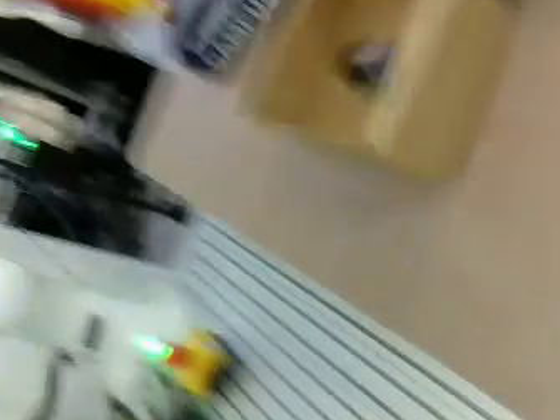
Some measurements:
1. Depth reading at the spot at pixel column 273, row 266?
34.9 in
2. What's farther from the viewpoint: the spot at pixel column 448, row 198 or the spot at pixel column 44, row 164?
The spot at pixel column 44, row 164
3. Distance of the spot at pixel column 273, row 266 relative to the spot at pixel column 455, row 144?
17.2 in
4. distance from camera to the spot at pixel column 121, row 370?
37.5 in
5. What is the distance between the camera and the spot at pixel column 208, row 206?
32.8 in
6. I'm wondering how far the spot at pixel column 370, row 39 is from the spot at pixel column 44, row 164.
91.8 in
